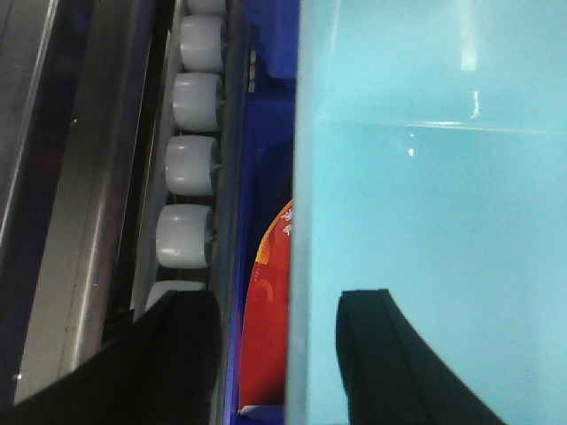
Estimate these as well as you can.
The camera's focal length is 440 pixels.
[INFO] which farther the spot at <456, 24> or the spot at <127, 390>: the spot at <456, 24>
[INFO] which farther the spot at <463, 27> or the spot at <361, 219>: the spot at <361, 219>
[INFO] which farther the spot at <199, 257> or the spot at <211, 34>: the spot at <211, 34>
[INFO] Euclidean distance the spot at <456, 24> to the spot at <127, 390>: 7.5 in
